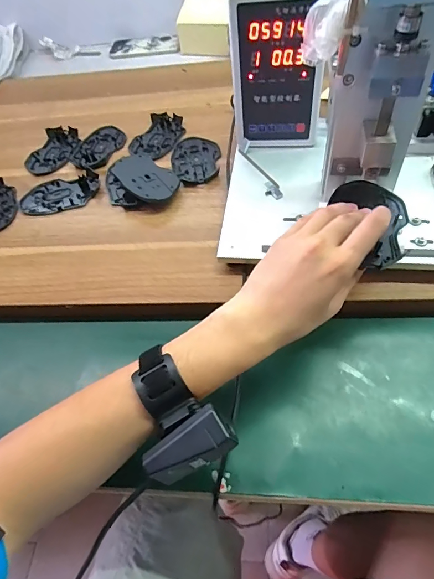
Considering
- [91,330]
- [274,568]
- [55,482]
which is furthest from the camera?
[274,568]

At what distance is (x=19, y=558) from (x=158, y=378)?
1.015 metres

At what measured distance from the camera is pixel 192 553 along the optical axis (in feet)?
1.538

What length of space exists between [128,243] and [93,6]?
793mm

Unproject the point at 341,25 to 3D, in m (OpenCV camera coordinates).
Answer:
(0.092, -0.195, 0.275)

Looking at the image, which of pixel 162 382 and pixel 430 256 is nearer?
pixel 162 382

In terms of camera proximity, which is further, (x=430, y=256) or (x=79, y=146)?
(x=79, y=146)

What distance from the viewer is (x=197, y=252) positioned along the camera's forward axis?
45.6cm

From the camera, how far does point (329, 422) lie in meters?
0.351

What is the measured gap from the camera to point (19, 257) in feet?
1.580

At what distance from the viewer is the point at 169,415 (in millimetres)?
293

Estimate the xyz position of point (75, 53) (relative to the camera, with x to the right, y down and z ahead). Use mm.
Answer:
(-344, -574, 909)

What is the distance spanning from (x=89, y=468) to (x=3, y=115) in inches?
26.58

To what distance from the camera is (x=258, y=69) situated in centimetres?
44.5

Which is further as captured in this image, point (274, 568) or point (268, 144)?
point (274, 568)

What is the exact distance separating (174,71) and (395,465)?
2.540ft

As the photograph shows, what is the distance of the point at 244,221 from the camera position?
0.443 m

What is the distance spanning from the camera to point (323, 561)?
676 millimetres

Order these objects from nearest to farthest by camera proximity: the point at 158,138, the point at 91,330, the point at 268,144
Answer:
the point at 91,330 < the point at 268,144 < the point at 158,138

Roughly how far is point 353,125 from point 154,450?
332 millimetres

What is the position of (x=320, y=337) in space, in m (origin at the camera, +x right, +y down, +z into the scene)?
(0.109, 0.051, 0.394)

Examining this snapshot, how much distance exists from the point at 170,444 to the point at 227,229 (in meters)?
0.248

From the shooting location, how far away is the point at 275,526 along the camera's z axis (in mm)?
949
